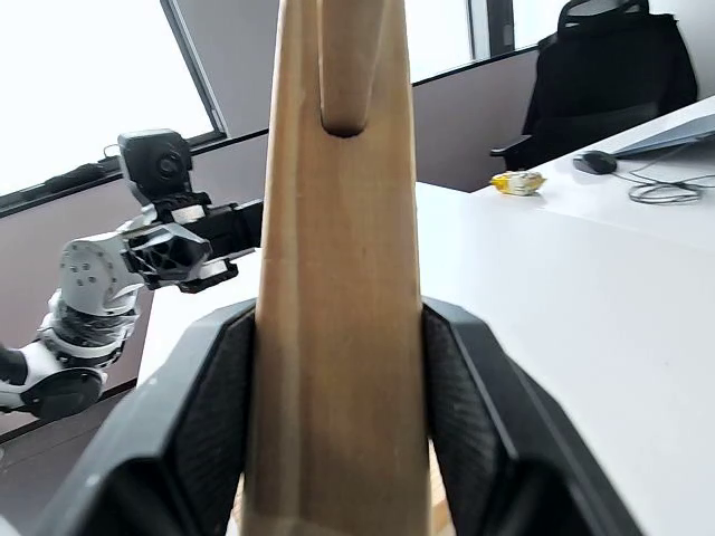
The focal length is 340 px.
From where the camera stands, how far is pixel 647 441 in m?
0.27

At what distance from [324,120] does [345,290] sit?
0.04 meters

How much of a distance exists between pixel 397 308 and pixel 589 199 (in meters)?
0.75

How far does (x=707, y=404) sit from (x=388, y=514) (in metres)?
0.37

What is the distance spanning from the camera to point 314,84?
9.3 cm

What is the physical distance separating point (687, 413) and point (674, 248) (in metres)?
0.29

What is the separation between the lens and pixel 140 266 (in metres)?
0.24

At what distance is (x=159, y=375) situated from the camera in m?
0.06

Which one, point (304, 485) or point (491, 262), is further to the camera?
point (491, 262)

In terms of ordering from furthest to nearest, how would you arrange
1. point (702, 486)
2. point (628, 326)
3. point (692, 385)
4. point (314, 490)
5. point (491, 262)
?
point (491, 262)
point (628, 326)
point (692, 385)
point (702, 486)
point (314, 490)

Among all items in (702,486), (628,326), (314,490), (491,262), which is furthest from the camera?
(491,262)

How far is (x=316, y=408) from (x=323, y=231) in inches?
1.67

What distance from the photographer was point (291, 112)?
92mm

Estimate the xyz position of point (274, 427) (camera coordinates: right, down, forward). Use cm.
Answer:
(-1.7, 3.1, 7.5)

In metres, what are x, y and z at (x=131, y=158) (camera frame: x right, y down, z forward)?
(-0.165, -0.097, 0.255)

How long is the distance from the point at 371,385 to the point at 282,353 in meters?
0.02

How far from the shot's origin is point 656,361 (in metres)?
0.33

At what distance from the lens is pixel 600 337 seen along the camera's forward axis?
37.2 cm

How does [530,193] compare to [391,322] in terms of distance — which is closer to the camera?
[391,322]

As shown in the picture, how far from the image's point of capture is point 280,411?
0.08 metres

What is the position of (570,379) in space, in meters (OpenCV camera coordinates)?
(0.219, 0.092, 0.340)

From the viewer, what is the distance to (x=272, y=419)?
7.6 cm

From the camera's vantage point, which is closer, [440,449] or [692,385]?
[440,449]
